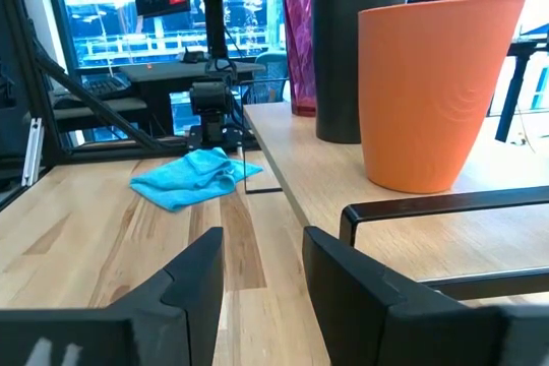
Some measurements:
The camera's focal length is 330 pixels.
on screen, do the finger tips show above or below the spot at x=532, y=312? Above.
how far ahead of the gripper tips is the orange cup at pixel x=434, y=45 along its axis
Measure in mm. Approximately 75 millimeters.
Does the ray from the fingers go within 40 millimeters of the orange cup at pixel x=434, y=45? No.
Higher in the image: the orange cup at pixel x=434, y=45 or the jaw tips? The orange cup at pixel x=434, y=45.
